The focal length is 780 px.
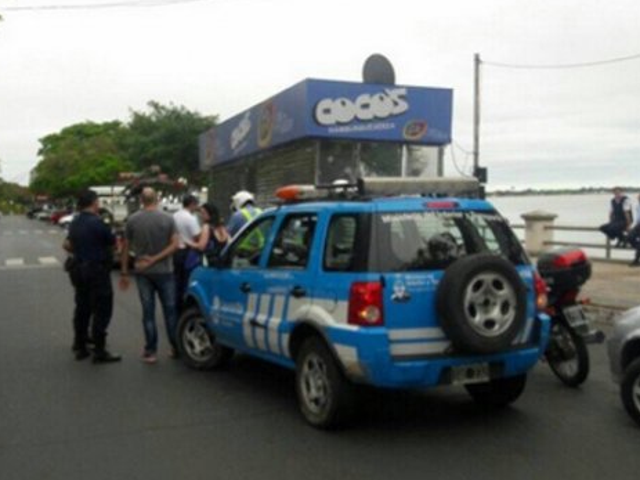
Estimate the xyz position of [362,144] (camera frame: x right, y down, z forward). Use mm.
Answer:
(900, -2005, 16346)

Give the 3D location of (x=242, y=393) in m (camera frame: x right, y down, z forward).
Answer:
(-0.67, 1.33, 6.79)

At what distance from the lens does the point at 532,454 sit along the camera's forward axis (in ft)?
16.4

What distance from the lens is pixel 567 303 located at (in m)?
6.71

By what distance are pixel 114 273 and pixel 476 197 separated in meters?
15.2

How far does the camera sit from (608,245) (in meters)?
17.4

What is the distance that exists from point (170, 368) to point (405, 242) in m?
3.53

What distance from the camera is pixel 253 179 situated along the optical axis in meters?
22.5

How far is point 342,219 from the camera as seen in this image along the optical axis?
5.56 metres

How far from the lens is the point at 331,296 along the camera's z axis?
212 inches

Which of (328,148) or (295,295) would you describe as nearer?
(295,295)

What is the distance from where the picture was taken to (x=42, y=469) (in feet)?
16.1

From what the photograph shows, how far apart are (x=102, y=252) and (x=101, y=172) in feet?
228

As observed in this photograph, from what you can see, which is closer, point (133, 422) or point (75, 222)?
point (133, 422)

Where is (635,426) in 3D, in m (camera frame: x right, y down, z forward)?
(2.24, 1.33, 5.54)

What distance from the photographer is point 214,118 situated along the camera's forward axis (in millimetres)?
43090

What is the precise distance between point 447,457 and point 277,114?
1371 centimetres

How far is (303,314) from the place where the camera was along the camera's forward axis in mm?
5646

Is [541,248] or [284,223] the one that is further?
[541,248]

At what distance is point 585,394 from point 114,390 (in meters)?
4.07

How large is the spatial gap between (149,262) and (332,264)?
2.98m

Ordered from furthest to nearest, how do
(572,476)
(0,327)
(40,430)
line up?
(0,327), (40,430), (572,476)

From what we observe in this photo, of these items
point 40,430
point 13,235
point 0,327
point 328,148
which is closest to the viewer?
point 40,430
